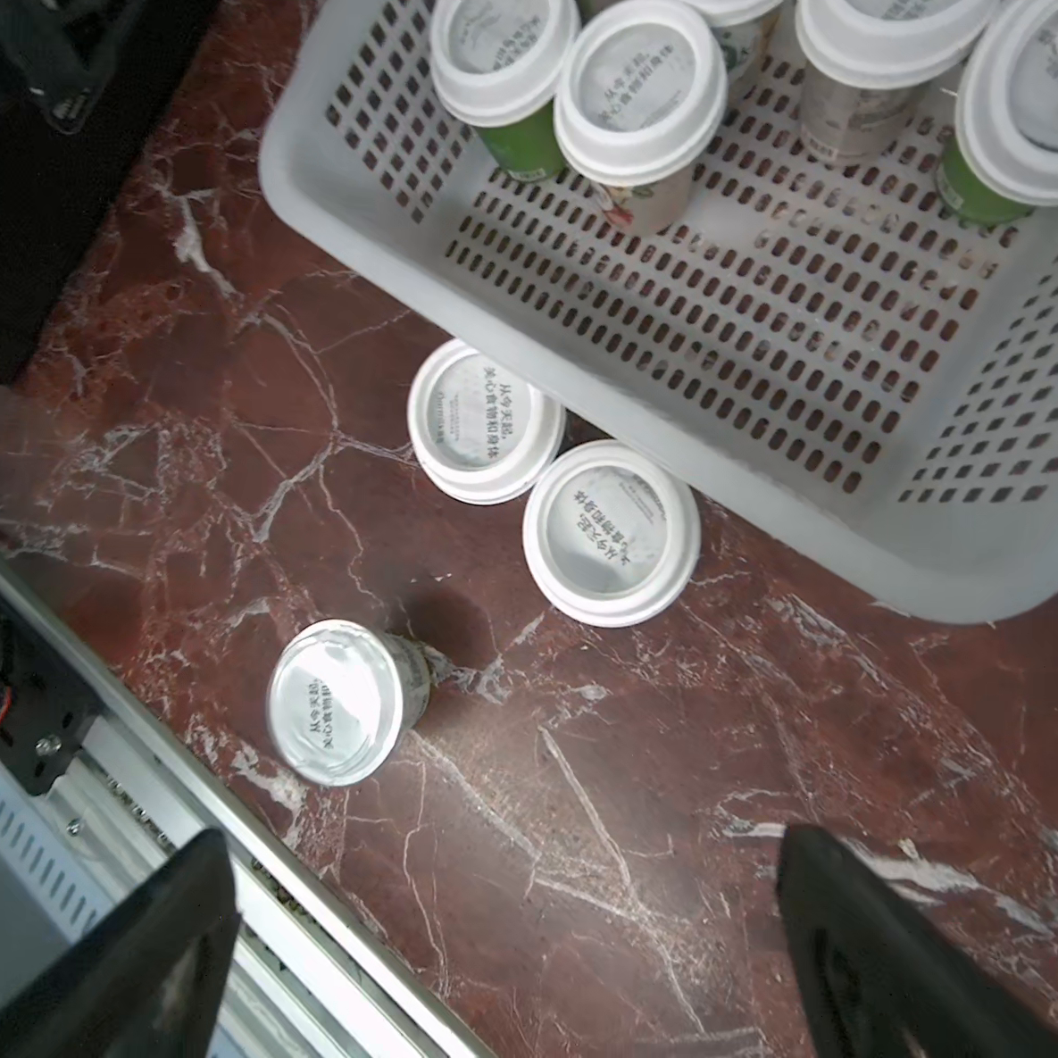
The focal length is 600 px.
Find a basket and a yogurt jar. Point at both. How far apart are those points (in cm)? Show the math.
Basket: at (920, 386), depth ~ 28.2 cm
Yogurt jar: at (640, 95), depth ~ 26.0 cm
Offset in the image plane ~ 17.7 cm
Depth offset = 28.2 - 26.0 = 2.2 cm
Distance = sqrt(offset in the image plane**2 + depth offset**2) = sqrt(17.7**2 + 2.2**2) = 17.8 cm
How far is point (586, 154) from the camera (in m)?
0.260
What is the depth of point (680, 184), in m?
0.289
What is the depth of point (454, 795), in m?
0.325
